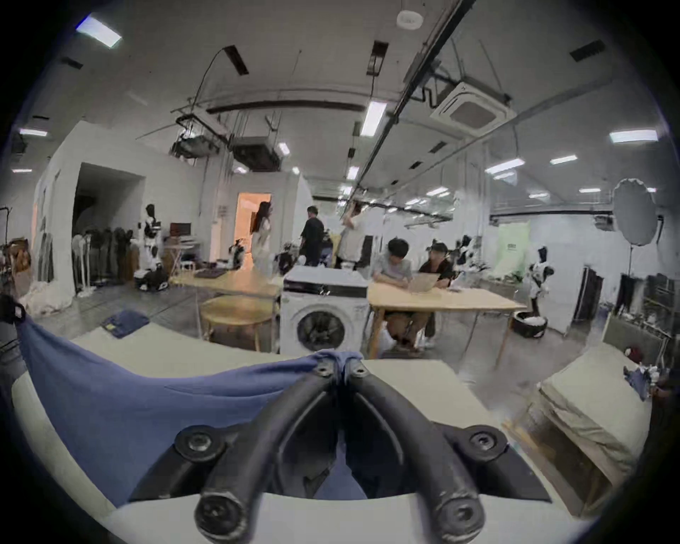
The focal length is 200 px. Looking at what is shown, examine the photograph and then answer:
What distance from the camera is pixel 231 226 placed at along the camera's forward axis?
229.26 inches

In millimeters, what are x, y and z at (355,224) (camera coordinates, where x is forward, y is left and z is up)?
(2855, -218, 696)

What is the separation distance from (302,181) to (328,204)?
1770mm

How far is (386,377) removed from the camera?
0.800 m

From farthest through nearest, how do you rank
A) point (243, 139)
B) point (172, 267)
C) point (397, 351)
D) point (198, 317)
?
point (243, 139)
point (172, 267)
point (397, 351)
point (198, 317)

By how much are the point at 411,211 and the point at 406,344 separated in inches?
277.46

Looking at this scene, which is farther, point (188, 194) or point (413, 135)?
point (413, 135)

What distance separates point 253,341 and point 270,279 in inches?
30.27

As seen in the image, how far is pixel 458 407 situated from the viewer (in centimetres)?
58.3

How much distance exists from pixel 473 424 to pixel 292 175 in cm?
678.8

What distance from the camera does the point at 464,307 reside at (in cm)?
140.2

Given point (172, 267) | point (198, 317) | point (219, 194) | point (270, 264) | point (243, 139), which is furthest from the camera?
point (219, 194)

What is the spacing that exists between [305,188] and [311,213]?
13.545 ft

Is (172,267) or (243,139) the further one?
(243,139)

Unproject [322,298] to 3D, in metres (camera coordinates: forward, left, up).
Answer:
(1.321, 0.118, -0.174)

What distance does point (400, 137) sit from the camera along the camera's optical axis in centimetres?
597.5

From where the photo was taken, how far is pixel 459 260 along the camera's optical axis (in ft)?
12.114

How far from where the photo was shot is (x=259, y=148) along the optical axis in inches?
167.61

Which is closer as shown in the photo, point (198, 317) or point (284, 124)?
point (198, 317)

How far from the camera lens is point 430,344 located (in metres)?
2.177

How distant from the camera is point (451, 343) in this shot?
2.376 m

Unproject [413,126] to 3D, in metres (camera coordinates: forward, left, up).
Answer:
(5.074, -2.362, 4.655)

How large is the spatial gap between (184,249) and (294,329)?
4.439 m
